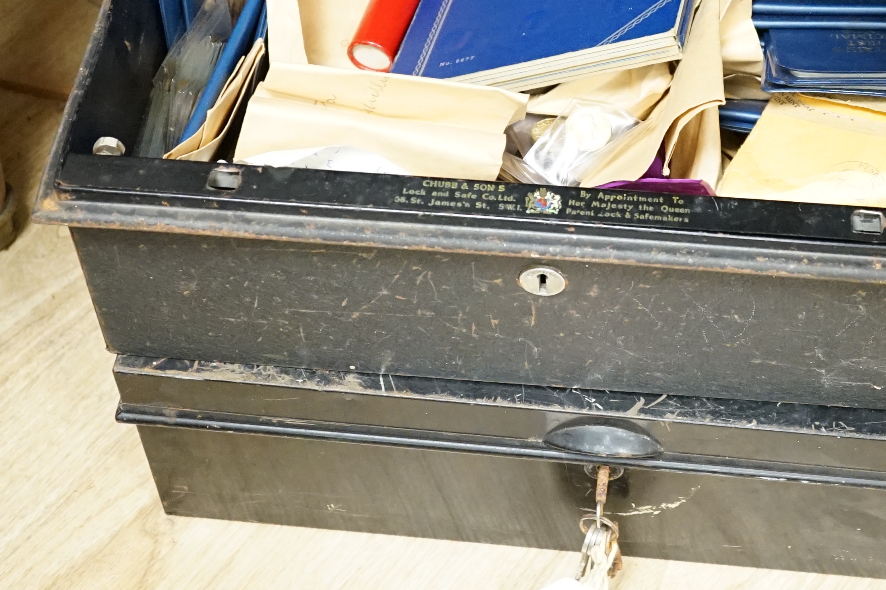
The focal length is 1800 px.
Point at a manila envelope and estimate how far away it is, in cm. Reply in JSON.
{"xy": [361, 95], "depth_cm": 90.4}
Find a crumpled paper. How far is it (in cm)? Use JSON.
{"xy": [882, 149], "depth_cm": 90.8}
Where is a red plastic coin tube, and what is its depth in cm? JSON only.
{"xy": [394, 1], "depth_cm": 100.2}
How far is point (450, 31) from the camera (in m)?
0.984
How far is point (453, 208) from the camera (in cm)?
84.5
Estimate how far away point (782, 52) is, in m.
0.946
